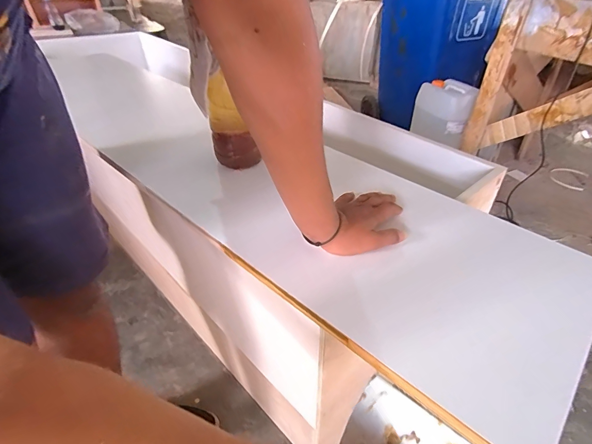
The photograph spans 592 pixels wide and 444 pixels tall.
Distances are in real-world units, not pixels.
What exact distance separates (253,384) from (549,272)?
0.648 meters

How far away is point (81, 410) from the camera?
0.220 m

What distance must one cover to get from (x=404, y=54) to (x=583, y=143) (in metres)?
1.139

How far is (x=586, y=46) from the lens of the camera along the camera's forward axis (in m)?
1.113

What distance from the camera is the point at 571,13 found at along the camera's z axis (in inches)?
43.69

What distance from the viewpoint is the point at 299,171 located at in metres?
0.355

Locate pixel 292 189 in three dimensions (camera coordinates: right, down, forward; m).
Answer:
(-0.002, -0.034, 0.381)

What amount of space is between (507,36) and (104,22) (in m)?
2.382

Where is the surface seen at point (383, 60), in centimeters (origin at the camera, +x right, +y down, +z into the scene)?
(54.6, -97.4, 212.7)

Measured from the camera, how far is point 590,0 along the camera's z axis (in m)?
1.063

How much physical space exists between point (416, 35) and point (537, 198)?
1.060m

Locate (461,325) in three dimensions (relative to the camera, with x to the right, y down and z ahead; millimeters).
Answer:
(187, 117, 361)

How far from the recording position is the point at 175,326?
1.075 metres

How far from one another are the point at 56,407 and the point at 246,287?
1.072 feet

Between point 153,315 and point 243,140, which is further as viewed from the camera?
point 153,315

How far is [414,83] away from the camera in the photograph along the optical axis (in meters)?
1.893

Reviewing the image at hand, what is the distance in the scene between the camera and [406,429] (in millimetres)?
301

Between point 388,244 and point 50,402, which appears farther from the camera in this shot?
point 388,244

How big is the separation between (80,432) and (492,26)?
7.467 feet

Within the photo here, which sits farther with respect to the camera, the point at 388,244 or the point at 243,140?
the point at 243,140

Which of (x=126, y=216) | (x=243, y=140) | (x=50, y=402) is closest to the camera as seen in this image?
(x=50, y=402)

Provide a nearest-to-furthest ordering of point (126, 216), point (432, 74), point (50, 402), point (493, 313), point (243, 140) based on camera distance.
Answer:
1. point (50, 402)
2. point (493, 313)
3. point (243, 140)
4. point (126, 216)
5. point (432, 74)

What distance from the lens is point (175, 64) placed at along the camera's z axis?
159.0 cm
